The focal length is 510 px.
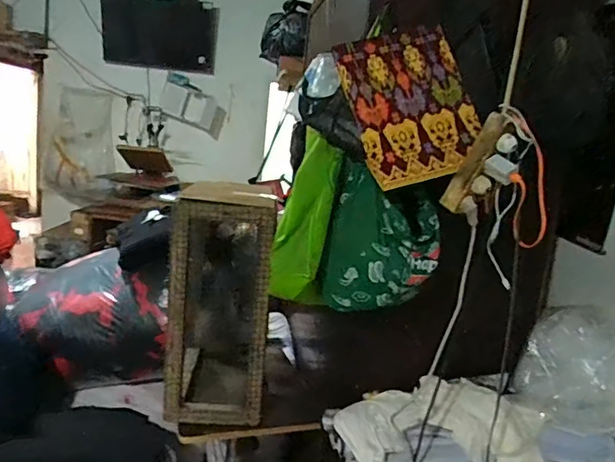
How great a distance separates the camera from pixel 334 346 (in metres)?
1.526

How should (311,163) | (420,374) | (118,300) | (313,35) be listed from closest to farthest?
1. (311,163)
2. (420,374)
3. (118,300)
4. (313,35)

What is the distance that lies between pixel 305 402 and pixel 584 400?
2.575ft

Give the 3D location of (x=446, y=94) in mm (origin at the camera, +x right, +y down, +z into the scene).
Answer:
(296, -291, 1098)

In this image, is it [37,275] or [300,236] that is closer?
[300,236]

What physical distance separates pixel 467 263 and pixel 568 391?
56.8 centimetres

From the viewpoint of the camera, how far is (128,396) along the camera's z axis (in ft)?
5.901

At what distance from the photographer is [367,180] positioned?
3.706ft

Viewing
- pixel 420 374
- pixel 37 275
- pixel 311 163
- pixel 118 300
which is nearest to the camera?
pixel 311 163

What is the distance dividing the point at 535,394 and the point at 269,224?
843 mm

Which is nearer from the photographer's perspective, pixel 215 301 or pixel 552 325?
pixel 552 325

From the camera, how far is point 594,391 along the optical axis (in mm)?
1367

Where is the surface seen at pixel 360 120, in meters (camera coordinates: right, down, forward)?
(0.111, -0.233, 1.081)

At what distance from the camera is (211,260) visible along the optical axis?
150.1cm

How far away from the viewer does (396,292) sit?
1.139 meters

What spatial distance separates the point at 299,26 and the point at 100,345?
163.0cm

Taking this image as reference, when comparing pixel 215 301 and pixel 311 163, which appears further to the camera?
pixel 215 301

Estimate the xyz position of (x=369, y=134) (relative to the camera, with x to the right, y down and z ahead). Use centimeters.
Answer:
(12.9, -20.1, 106.9)

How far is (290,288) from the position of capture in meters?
1.159

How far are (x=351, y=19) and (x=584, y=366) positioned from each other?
1199 mm

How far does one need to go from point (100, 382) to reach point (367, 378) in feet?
3.148

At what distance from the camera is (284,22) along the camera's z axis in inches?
97.79

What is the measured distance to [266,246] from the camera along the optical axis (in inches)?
48.12
